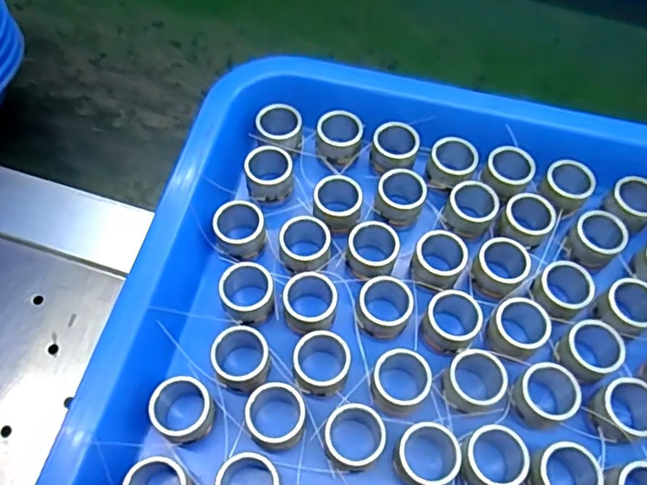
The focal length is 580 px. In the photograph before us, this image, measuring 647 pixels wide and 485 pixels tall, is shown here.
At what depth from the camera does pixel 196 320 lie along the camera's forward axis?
282mm

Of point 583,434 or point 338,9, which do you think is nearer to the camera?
point 583,434

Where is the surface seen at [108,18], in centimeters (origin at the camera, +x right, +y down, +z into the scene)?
(-14.4, -15.0, 38.8)

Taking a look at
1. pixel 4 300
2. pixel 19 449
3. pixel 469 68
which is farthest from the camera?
pixel 469 68

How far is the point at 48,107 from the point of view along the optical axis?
1.151ft

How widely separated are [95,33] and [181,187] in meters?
0.174

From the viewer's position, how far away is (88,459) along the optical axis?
22.1cm

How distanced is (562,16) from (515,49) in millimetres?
55

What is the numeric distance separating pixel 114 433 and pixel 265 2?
1.002ft

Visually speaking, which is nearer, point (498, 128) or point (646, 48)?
point (498, 128)

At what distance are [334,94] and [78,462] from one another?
0.218 metres

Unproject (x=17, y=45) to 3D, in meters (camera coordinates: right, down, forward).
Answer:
(-0.165, -0.107, 0.312)

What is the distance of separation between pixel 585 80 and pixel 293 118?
0.676ft

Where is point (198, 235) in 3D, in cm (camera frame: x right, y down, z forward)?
(-6.1, -0.4, 28.2)

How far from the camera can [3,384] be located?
0.264 m

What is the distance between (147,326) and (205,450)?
0.059 meters

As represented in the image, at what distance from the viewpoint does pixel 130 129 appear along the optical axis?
13.65 inches

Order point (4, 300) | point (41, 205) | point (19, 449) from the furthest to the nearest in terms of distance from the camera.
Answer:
point (41, 205)
point (4, 300)
point (19, 449)

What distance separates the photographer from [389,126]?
1.028 ft

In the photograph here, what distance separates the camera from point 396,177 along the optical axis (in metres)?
0.299

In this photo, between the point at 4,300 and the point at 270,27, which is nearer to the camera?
the point at 4,300

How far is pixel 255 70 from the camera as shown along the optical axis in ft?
1.031

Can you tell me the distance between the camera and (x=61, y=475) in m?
0.214
